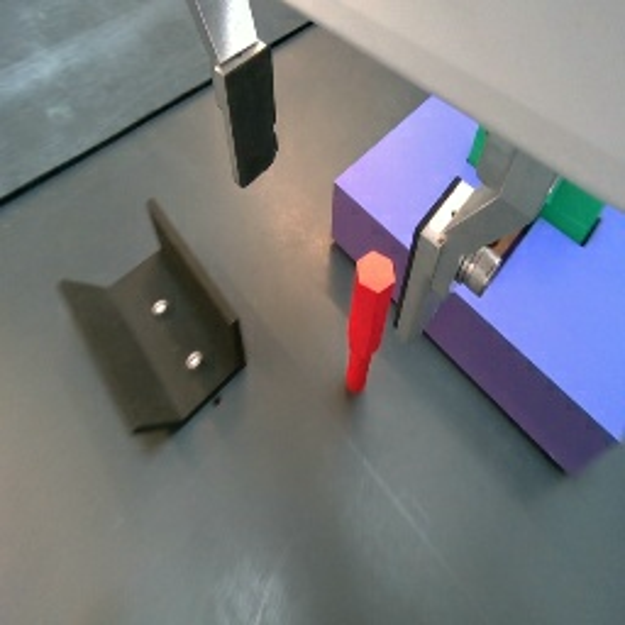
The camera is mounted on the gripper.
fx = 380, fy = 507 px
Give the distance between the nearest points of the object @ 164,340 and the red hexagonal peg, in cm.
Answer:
Approximately 7.4 cm
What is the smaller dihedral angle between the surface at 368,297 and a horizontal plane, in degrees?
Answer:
Approximately 90°
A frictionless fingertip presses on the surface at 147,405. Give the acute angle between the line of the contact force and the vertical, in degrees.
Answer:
Approximately 52°
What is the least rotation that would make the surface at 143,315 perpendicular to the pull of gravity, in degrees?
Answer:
Approximately 1°
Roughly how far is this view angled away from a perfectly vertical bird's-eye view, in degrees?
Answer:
Approximately 35°
